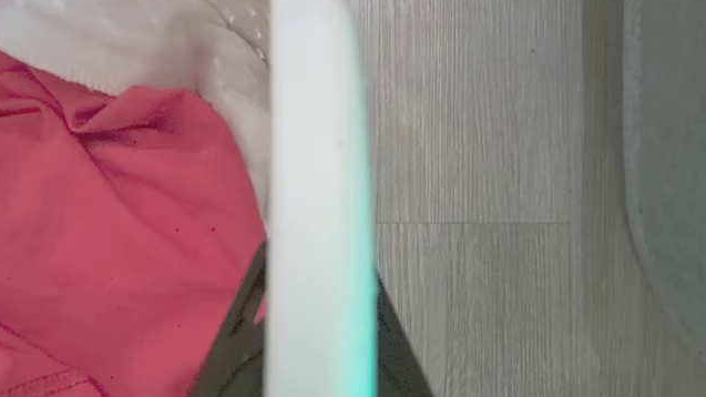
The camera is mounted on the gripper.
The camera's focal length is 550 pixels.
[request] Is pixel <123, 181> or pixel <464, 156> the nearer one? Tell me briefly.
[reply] Pixel <123, 181>, it seems.
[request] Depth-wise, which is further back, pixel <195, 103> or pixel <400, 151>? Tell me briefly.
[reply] The more distant is pixel <400, 151>.
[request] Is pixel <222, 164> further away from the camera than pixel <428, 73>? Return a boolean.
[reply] False
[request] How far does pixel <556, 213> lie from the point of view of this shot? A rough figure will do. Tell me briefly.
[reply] Looks like 15 inches.
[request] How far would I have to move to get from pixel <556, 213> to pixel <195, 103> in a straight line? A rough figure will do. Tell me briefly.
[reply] Close to 11 inches.
